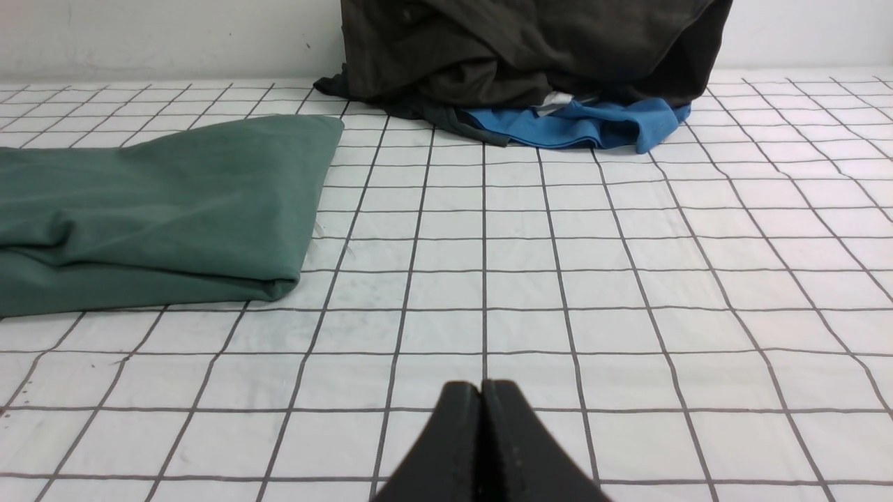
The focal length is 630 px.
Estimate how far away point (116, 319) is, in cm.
37.3
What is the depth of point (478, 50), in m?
0.58
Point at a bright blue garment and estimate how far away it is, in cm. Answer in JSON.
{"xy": [605, 124], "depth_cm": 55.4}
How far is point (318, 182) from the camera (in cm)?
46.4
